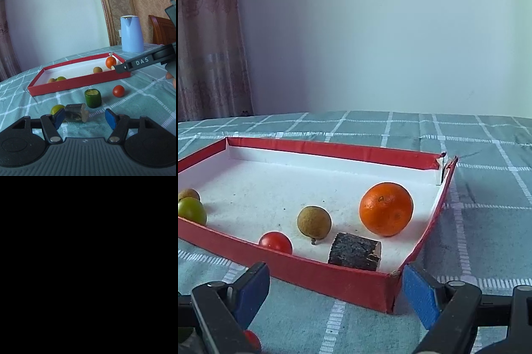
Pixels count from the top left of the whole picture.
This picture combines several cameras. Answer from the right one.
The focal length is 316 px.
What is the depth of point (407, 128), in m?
0.539
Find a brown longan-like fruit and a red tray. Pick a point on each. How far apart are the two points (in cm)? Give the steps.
Brown longan-like fruit: at (314, 221), depth ≈ 25.7 cm
Red tray: at (297, 270), depth ≈ 20.6 cm
Difference in the image plane ≈ 2.9 cm
Depth difference = 25.7 − 20.6 = 5.1 cm
Distance = √(difference in the image plane² + depth difference²) = √(2.9² + 5.1²) = 5.9 cm
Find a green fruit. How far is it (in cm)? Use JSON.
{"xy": [189, 210], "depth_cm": 27.4}
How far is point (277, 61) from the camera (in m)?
1.267
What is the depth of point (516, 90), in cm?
88.9
